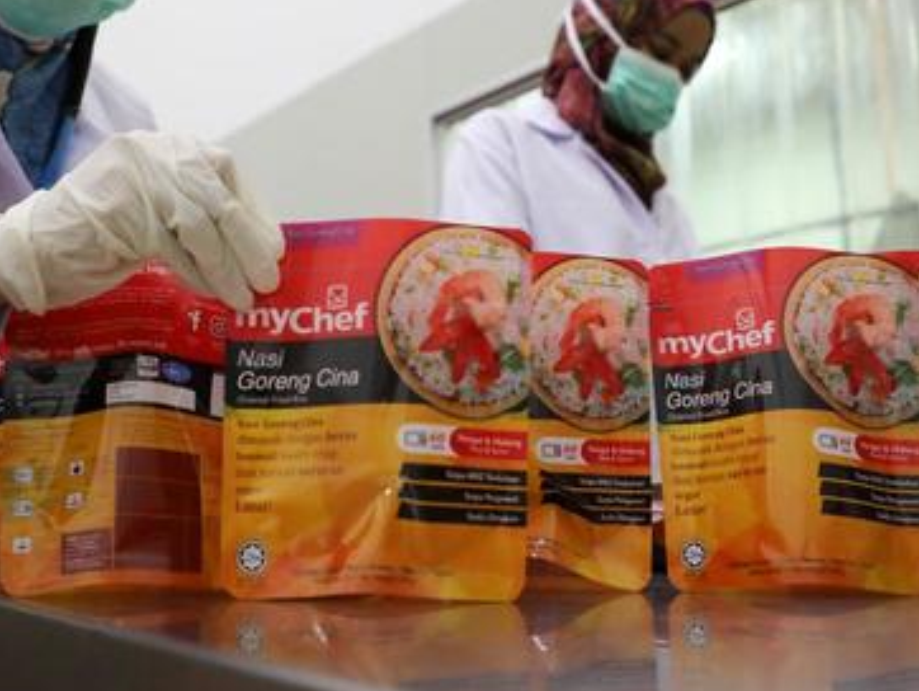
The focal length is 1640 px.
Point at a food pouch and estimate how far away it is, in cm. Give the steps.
Position in the image: (379, 417)
Opposite edges: (346, 593), (420, 222)
Apparent span = sqrt((420 - 346)**2 + (593 - 222)**2) = 378 px
Physical span ~ 20.7 cm
Distance from the camera = focal length * physical span / apparent span = 1640 * 20.7 / 378 = 89.8 cm
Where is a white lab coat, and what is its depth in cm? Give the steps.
Position in the image: (557, 189)
Opposite edges: (453, 146), (696, 250)
Apparent span = sqrt((696 - 453)**2 + (250 - 146)**2) = 264 px
Physical span ~ 30.1 cm
Distance from the camera = focal length * physical span / apparent span = 1640 * 30.1 / 264 = 187.0 cm
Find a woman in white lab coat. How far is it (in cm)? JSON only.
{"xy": [595, 123], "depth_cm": 194.0}
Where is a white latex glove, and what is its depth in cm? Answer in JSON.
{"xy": [135, 227], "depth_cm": 94.0}
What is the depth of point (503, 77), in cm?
258.7
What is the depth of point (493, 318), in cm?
91.0
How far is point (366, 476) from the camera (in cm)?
89.2
